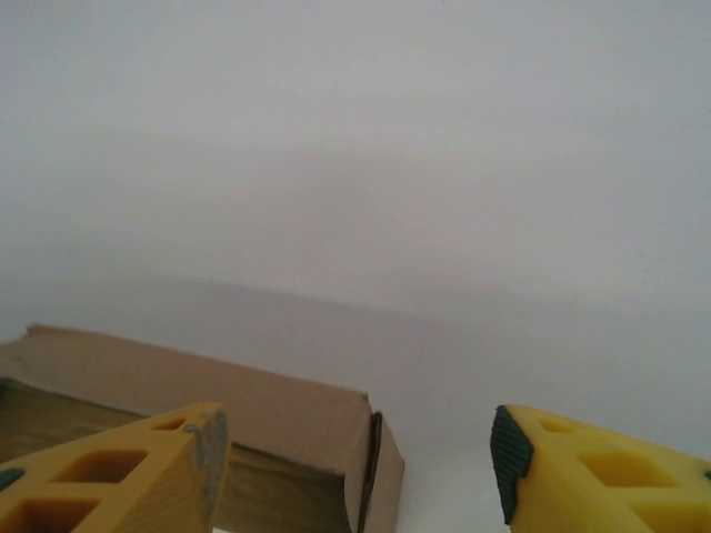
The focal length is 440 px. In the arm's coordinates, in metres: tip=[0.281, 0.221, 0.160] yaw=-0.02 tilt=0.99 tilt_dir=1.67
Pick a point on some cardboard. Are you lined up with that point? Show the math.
Cardboard: at (317, 465)
Where the gripper would land if lowered straight down: (412, 479)
Offset right in the image ≈ -0.019 m
Offset up in the image ≈ -0.003 m
Image right, in the arm's axes = (cos(yaw), sin(yaw)) = (cos(-0.02), sin(-0.02)) = (1.000, -0.020)
Image up, in the arm's axes = (-sin(yaw), cos(yaw)) = (0.020, 1.000)
Move = offset right × image right + offset up × image up = -0.019 × (1.000, -0.020) + (-0.003) × (0.020, 1.000) = (-0.019, -0.003) m
New position = tip + move = (0.281, 0.221) + (-0.019, -0.003) = (0.262, 0.218) m
Length of the move = √((-0.019)² + (-0.003)²) = 0.019 m
Lined up (within 0.02 m)? 0.019 < 0.02, so yes
